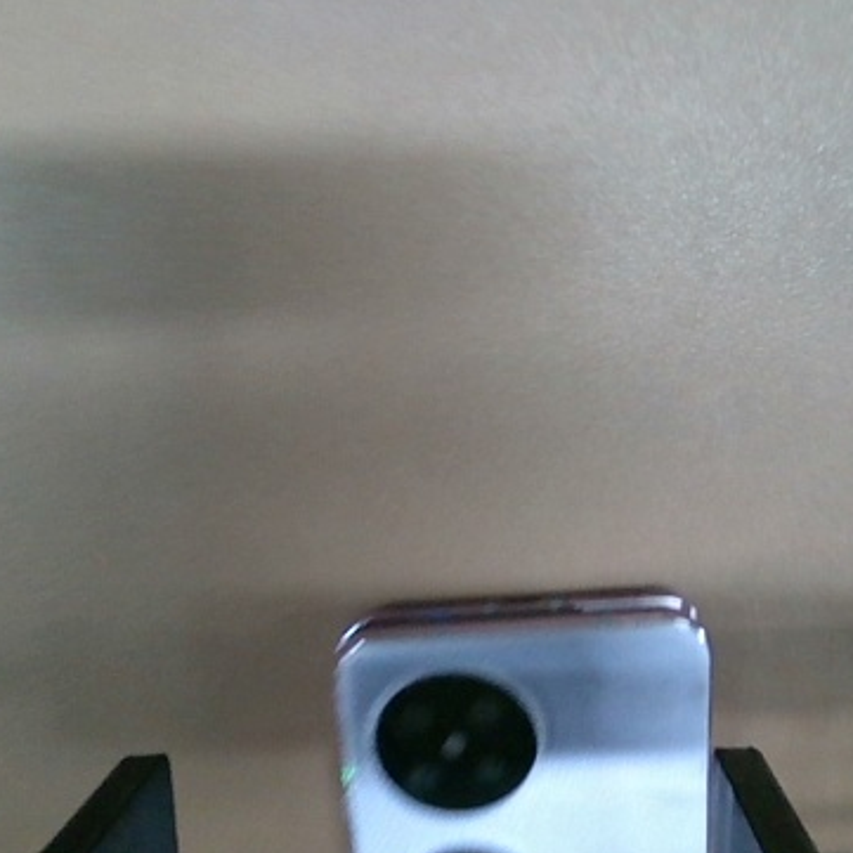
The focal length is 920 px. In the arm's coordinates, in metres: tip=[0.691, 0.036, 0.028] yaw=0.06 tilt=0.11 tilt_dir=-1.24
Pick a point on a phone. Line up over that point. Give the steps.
Phone: pixel (528, 731)
Going straight down, the gripper lands at: (446, 711)
Offset right in the picture ≈ 0.016 m
Offset up in the picture ≈ -0.005 m
Picture right, in the arm's axes = (cos(yaw), sin(yaw)) = (cos(0.06), sin(0.06)) = (0.998, 0.060)
Picture up, in the arm's axes = (-sin(yaw), cos(yaw)) = (-0.060, 0.998)
Move = offset right · picture right + offset up · picture up = 0.016 · (0.998, 0.060) + (-0.005) · (-0.060, 0.998) = (0.016, -0.004) m
New position = tip + move = (0.691, 0.036) + (0.016, -0.004) = (0.707, 0.032) m
Length of the move = √(0.016² + (-0.004)²) = 0.016 m
Lined up already (within 0.02 m)? 0.016 < 0.02, so yes
